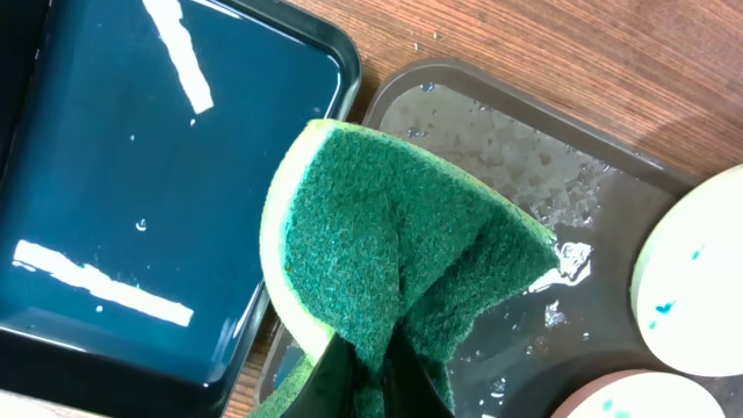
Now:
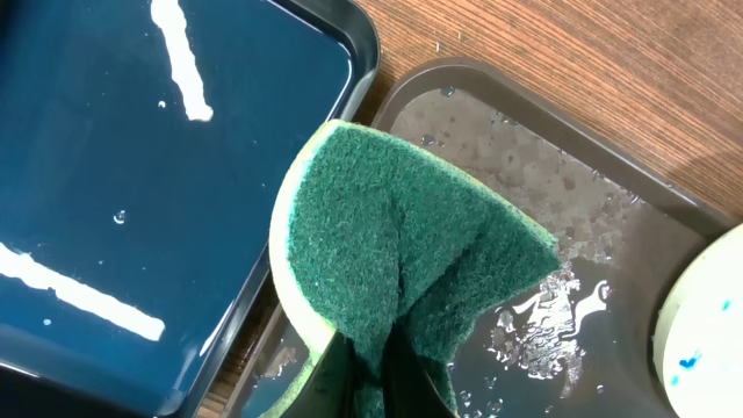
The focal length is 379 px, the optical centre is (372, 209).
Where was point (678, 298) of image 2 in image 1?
[649, 253]
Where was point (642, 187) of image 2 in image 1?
[613, 157]
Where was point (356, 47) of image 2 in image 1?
[343, 59]
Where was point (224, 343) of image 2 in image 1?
[255, 319]
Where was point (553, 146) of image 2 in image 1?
[528, 127]
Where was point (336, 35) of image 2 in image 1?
[324, 49]
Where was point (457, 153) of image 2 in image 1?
[441, 141]
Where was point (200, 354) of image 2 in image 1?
[235, 331]
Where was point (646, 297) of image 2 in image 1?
[622, 254]
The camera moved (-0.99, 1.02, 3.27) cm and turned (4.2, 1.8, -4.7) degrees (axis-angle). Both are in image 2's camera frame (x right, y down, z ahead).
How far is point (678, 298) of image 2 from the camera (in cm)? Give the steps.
Same point in image 1: (649, 253)
Lens distortion: small
Without the rotation = (649, 253) rotated by (-4.2, -1.8, 4.7) degrees = (629, 302)
Shift in x = 629 - 678 = -49 px
Pixels from centre = 629 - 372 = 257 px
Depth = (focal length * move right - pixels from centre * move ahead) / shift = (379 * (-0.99) - 257 * 3.27) / (-49) = (-375.21 - 840.39) / (-49) = -1215.6 / (-49) = 24.8 cm
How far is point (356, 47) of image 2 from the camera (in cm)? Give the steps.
Same point in image 1: (343, 59)
Lens distortion: small
Without the rotation = (343, 59) rotated by (-4.2, -1.8, 4.7) degrees = (343, 88)
Shift in y = 88 - 47 = 41 px
Pixels from centre = 88 - 209 = -121 px
Depth = (focal length * move down - pixels from centre * move ahead) / shift = (379 * 1.02 - (-121) * 3.27) / 41 = (386.58 - (-395.67)) / 41 = 782.25 / 41 = 19.1 cm
